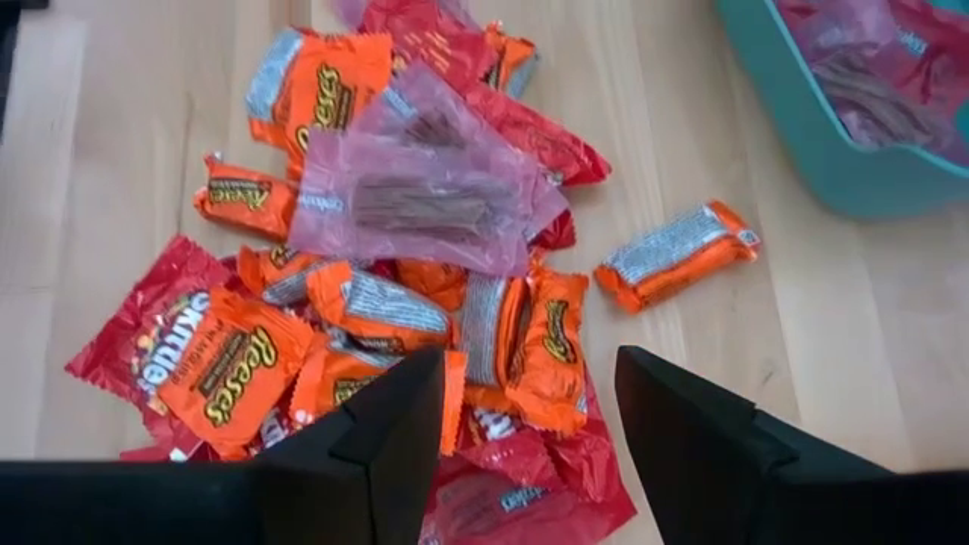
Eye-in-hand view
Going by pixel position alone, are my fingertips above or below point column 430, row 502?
above

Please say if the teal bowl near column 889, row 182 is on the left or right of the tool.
right

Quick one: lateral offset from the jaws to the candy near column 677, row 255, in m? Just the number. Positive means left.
-0.078

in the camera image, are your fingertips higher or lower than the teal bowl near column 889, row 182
lower

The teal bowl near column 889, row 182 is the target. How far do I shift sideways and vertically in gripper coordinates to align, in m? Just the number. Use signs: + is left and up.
(-0.151, 0.023)

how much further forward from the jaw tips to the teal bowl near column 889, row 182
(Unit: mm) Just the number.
101

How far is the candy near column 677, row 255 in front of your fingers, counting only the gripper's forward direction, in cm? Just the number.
12.2

